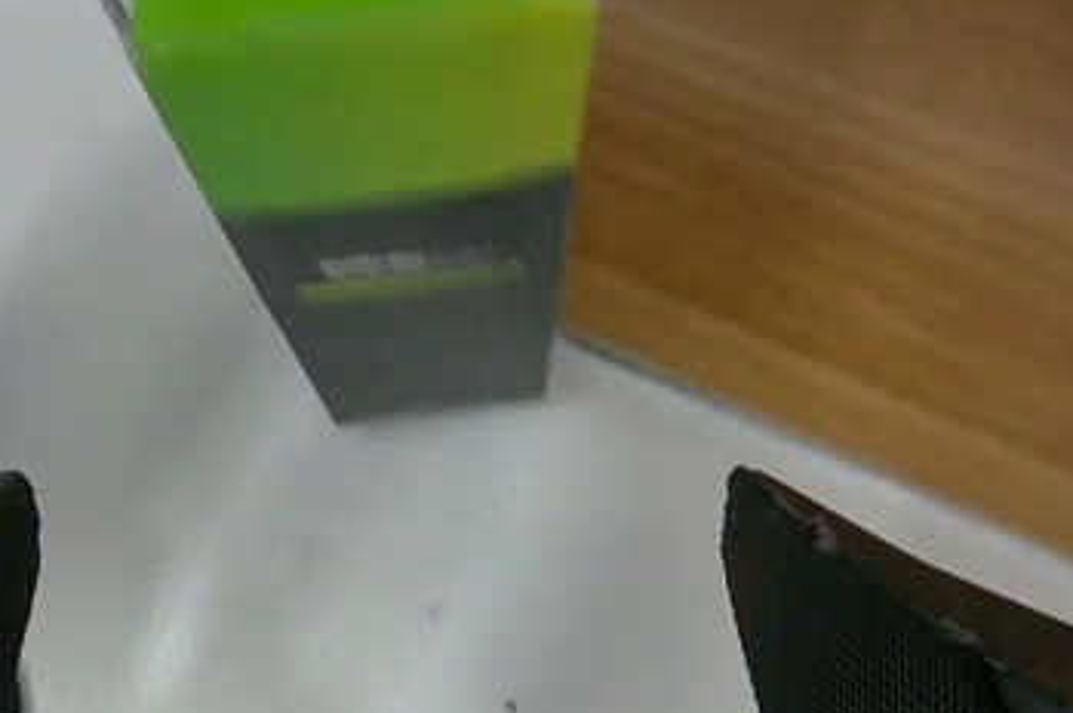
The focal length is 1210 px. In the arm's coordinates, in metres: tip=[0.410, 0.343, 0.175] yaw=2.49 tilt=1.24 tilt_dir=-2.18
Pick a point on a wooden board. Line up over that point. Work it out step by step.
Wooden board: at (979, 170)
Where the gripper would land: (448, 657)
Error right in the image: about 0.142 m
Error up in the image: about 0.119 m
Image right, in the arm's axes = (cos(yaw), sin(yaw)) = (cos(2.49), sin(2.49)) = (-0.795, 0.606)
Image up, in the arm's axes = (-sin(yaw), cos(yaw)) = (-0.606, -0.795)
Move = error right * image right + error up * image up = 0.142 * (-0.795, 0.606) + 0.119 * (-0.606, -0.795) = (-0.185, -0.009) m
Target = tip + move = (0.410, 0.343) + (-0.185, -0.009) = (0.225, 0.334) m
Length of the move = sqrt((-0.185)^2 + (-0.009)^2) = 0.185 m
Already lined up (within 0.02 m)? 0.185 >= 0.02, so no
